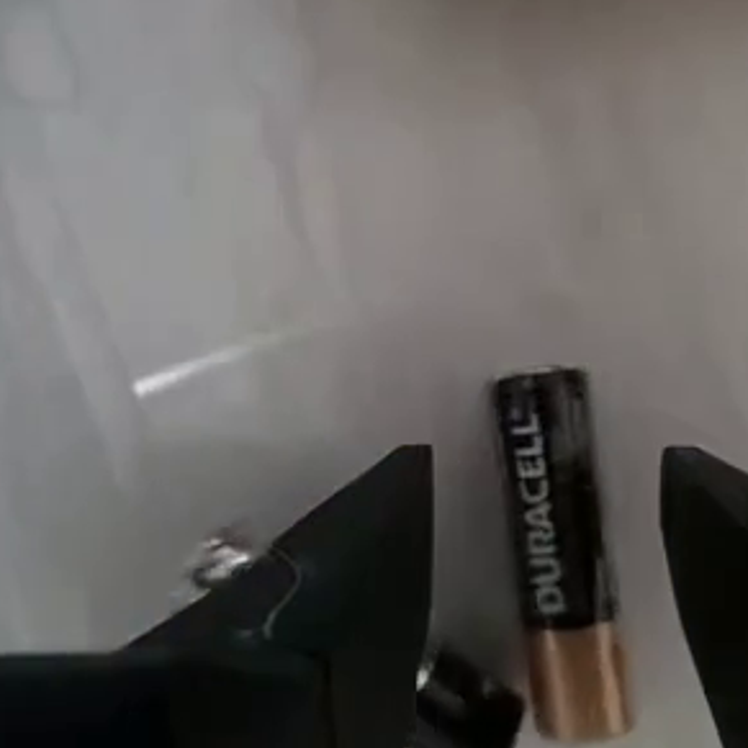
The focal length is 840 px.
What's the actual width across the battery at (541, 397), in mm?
Best guess: 12 mm.
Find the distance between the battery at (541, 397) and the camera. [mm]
Maybe 111 mm.
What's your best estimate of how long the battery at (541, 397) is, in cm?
Roughly 4.9 cm at its longest.
